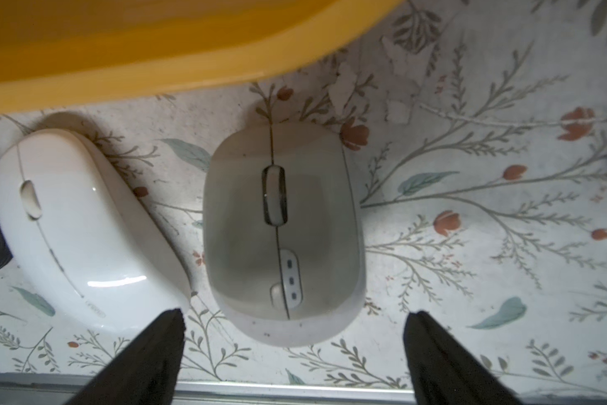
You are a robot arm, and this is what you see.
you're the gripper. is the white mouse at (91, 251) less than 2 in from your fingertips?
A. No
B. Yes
A

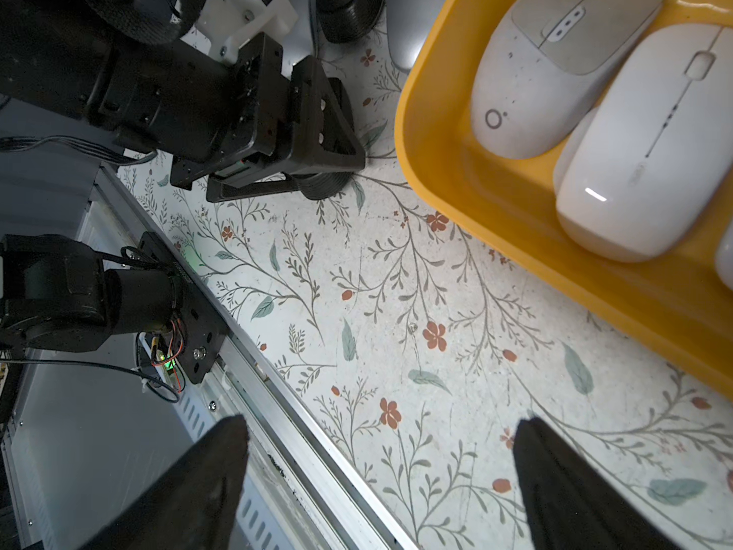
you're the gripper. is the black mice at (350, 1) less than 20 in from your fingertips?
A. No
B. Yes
B

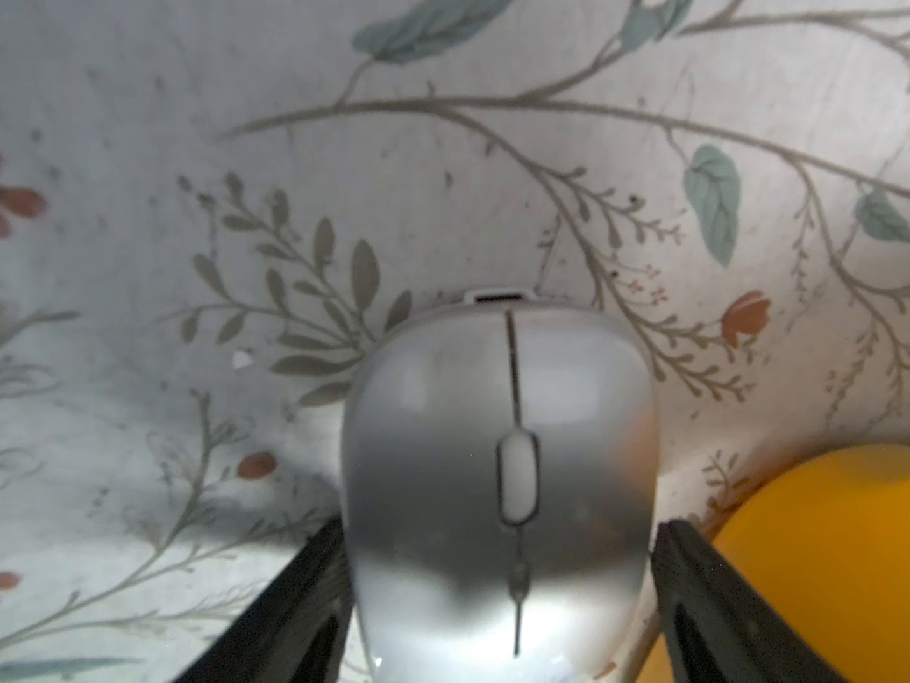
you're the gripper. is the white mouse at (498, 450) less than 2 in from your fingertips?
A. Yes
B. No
A

